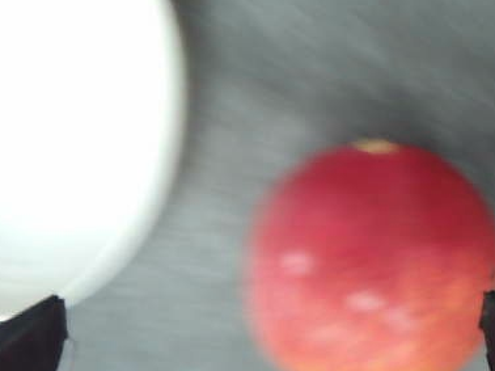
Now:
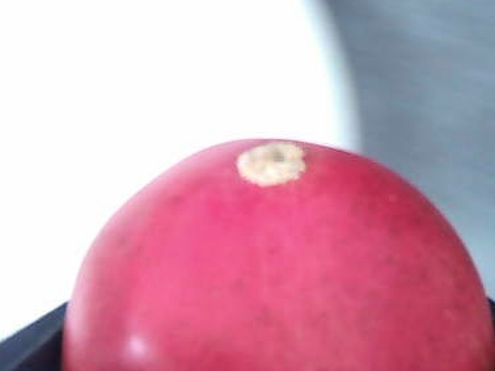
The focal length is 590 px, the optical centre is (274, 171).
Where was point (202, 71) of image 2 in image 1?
[76, 26]
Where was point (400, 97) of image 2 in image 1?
[219, 11]
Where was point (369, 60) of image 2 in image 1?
out of view
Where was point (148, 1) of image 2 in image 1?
out of view
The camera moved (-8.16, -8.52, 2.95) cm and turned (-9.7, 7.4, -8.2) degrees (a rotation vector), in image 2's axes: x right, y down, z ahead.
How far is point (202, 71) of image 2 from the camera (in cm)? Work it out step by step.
Same point in image 1: (76, 26)
Lens distortion: small
Corrected for the turn = (76, 26) rotated by (9.7, -7.4, 8.2) degrees = (4, -134)
Disparity in y = -134 - 71 = -205 px
Pixels from centre = -134 - 171 = -305 px
Depth = (focal length × move down - pixels from centre × move ahead) / disparity = (590 × (-8.52) - (-305) × 2.95) / (-205) = (-5026.8 - (-899.75)) / (-205) = -4127.05 / (-205) = 20.1 cm
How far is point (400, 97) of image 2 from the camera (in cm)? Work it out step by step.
Same point in image 1: (219, 11)
Lens distortion: small
Corrected for the turn = (219, 11) rotated by (9.7, -7.4, 8.2) degrees = (168, -119)
Disparity in x = 168 - 400 = -232 px
Pixels from centre = 168 - 274 = -106 px
Depth = (focal length × move right - pixels from centre × move ahead) / disparity = (590 × (-8.16) - (-106) × 2.95) / (-232) = (-4814.4 - (-312.7)) / (-232) = -4501.7 / (-232) = 19.4 cm
